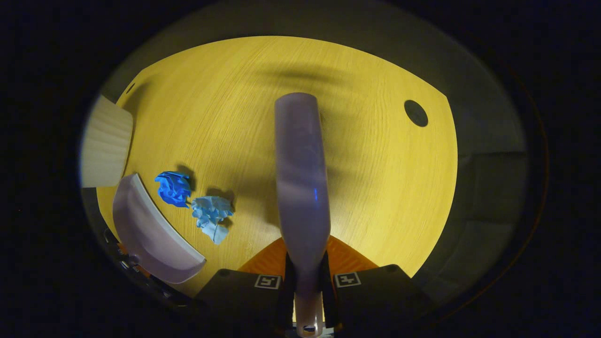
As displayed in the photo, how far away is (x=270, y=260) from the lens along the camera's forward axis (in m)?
0.09

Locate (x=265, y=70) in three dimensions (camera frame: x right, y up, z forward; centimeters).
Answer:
(-5.8, 18.7, 18.2)

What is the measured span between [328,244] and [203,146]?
0.20m

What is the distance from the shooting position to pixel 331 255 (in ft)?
0.30

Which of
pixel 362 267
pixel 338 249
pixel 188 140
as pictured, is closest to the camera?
pixel 362 267

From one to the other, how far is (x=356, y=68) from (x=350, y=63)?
0.054 ft

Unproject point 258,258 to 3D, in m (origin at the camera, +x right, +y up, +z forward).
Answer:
(-0.031, -0.069, 0.087)

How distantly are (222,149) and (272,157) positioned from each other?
7.0cm

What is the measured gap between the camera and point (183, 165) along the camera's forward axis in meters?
0.17

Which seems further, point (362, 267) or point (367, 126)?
point (367, 126)

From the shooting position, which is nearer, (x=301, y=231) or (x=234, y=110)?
(x=301, y=231)

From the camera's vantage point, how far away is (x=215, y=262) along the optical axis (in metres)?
0.17

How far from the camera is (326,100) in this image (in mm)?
183

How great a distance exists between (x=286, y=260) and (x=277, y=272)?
0.02m

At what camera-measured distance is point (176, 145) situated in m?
0.17

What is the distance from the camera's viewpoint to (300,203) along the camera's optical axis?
0.308 feet

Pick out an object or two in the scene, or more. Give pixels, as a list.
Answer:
- dustpan [150,234]
- white bin [104,143]
- dark blue scrap [173,188]
- light blue scrap [211,216]

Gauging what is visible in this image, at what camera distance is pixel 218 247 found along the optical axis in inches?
6.67
